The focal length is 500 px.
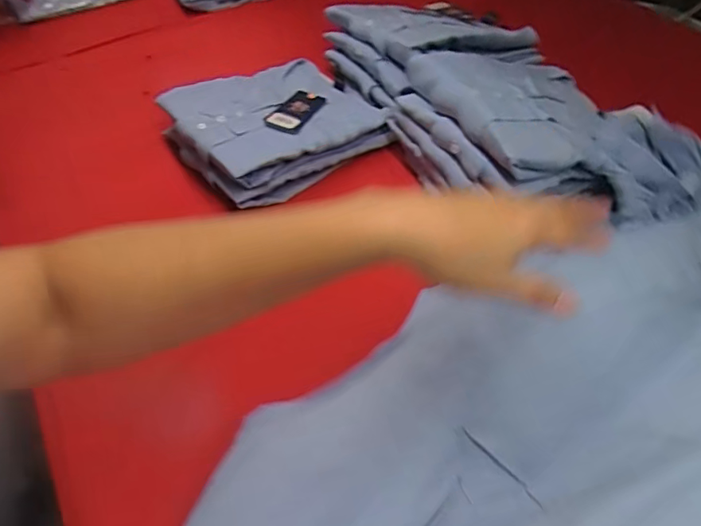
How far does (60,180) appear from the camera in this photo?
0.99m

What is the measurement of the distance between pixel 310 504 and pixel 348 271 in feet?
0.63

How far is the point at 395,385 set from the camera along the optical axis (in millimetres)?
431

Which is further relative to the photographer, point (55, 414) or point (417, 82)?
point (417, 82)

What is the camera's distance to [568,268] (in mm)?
465

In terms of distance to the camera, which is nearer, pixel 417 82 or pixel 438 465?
pixel 438 465

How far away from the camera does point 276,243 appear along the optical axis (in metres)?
0.28

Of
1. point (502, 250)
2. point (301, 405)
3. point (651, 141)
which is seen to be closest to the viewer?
point (502, 250)

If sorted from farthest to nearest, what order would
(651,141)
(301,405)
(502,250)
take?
(651,141) > (301,405) > (502,250)

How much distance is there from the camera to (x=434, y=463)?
423 mm

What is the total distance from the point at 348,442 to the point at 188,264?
0.21 metres

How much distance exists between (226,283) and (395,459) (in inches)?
8.73

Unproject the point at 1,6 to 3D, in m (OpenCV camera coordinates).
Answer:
(-0.646, -0.473, 0.893)

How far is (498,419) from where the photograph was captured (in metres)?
0.45

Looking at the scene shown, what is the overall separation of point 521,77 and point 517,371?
0.36 meters

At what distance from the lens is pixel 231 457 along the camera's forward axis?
1.274ft

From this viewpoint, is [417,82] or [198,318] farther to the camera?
[417,82]

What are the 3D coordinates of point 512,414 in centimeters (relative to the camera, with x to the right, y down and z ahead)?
(14.1, 13.3, 44.6)

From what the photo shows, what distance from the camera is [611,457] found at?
1.394ft

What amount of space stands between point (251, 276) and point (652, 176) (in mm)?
503

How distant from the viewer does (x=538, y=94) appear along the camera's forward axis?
604mm

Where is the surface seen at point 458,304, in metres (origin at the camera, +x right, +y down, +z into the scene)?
(0.097, 0.037, 0.457)

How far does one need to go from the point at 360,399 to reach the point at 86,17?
99.5 centimetres
